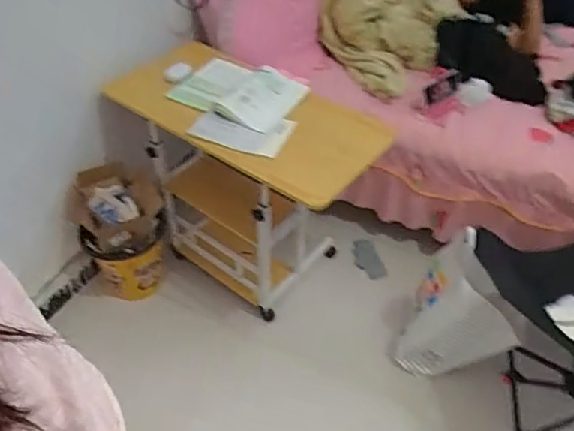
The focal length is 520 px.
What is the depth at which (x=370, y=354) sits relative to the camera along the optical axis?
172.5 centimetres

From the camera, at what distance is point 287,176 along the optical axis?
49.47 inches

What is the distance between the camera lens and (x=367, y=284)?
1844mm

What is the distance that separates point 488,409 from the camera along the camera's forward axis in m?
1.54

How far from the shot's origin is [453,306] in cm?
146.1

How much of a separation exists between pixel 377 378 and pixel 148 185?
96.5 centimetres

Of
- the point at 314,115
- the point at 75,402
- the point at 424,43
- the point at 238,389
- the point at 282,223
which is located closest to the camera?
the point at 75,402

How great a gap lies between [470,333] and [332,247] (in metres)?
0.62

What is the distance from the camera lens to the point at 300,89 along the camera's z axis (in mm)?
1509

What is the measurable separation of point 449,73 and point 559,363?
39.54 inches

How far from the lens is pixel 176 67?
60.68 inches

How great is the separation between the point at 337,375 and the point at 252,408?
0.31m

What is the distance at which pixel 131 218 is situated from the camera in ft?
5.10

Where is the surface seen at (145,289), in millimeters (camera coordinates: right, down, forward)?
(-484, 254, 1776)

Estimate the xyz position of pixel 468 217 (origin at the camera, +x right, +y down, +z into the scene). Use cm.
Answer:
(63.7, 0.7, 181.4)

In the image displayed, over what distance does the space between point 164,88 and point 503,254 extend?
111.7 centimetres

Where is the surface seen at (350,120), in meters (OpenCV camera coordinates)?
(0.177, -0.264, 1.438)

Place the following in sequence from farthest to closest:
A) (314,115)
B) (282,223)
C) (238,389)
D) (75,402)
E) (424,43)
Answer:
(424,43) → (238,389) → (282,223) → (314,115) → (75,402)

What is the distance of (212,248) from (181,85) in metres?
0.55

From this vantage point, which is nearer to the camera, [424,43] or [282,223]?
[282,223]

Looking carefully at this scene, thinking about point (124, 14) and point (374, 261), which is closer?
point (124, 14)

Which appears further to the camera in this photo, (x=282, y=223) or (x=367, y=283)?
(x=367, y=283)

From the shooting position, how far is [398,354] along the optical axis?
1.61 metres
